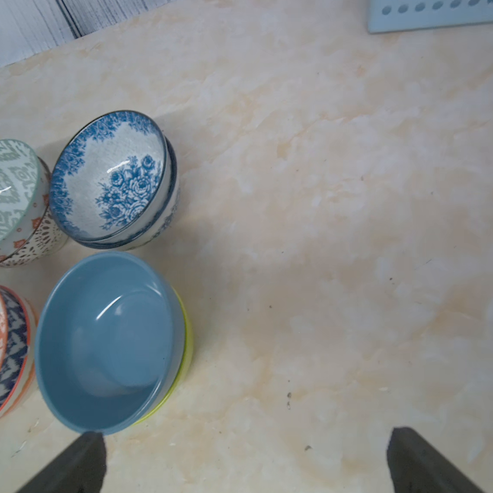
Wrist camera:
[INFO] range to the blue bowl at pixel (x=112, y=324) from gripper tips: 18.7 centimeters.
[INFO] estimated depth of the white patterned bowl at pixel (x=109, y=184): 29.9 centimeters.
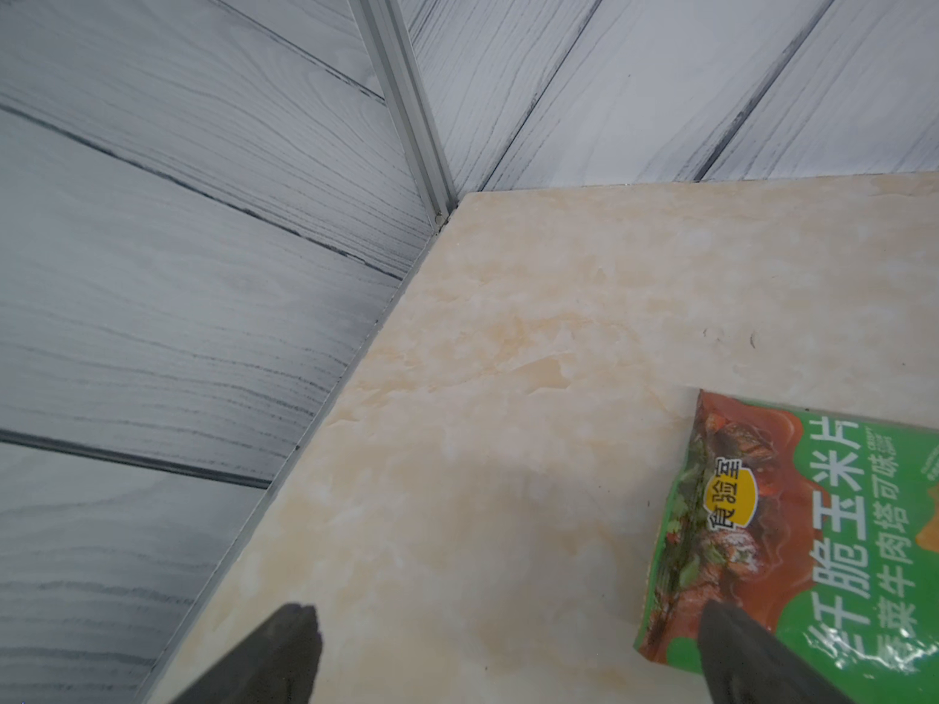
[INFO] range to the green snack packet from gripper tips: 14.7 centimeters.
